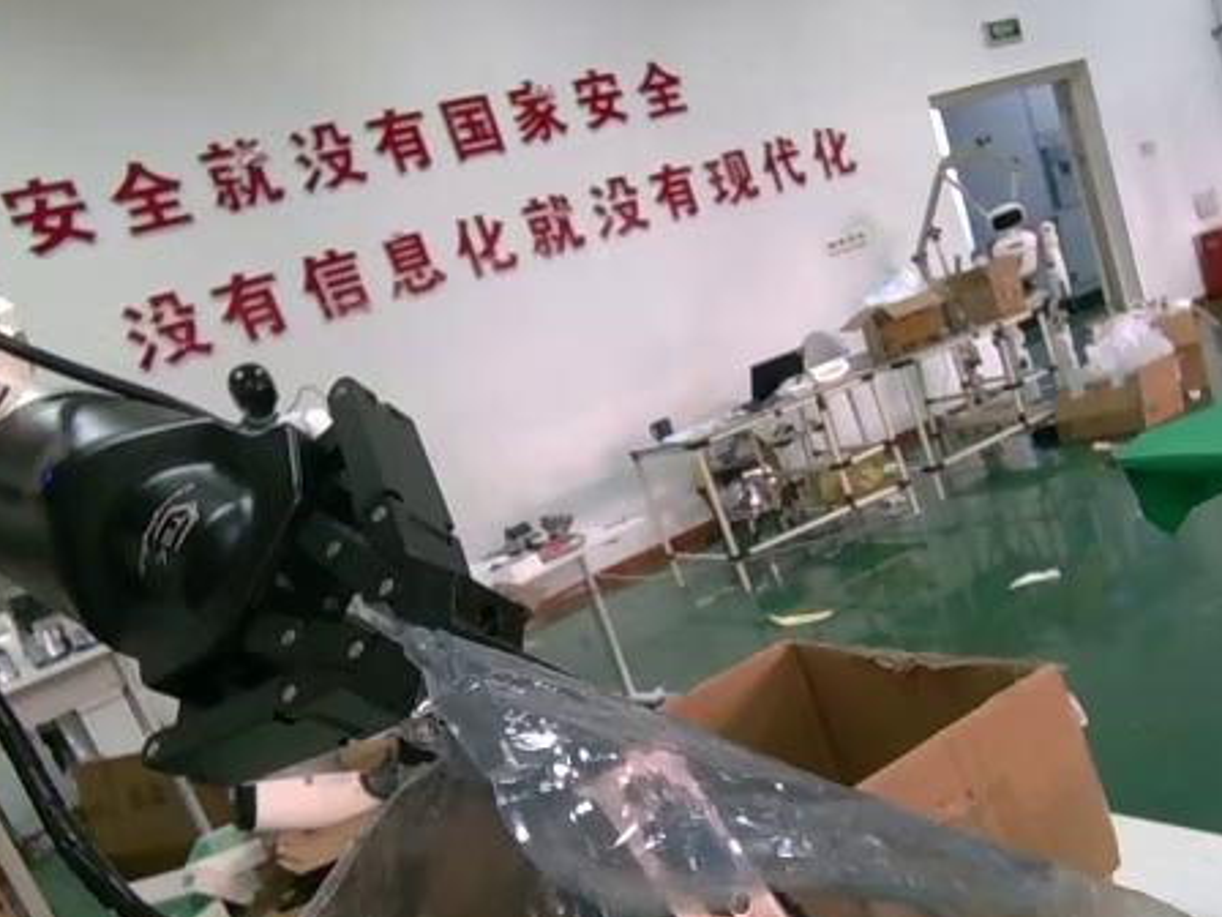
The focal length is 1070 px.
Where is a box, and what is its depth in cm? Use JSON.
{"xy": [1141, 402], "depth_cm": 474.0}
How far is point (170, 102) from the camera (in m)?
4.38
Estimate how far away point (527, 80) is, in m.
5.06
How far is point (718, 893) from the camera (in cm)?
17.7
